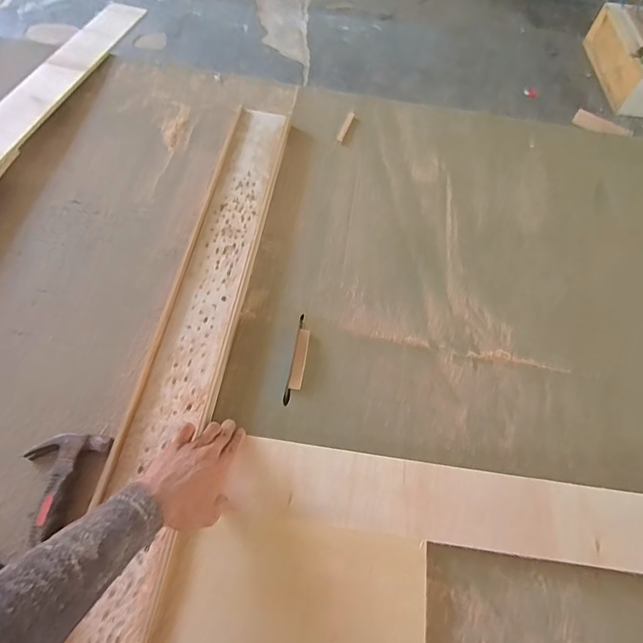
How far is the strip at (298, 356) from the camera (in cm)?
69.7
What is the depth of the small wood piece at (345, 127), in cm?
97.8
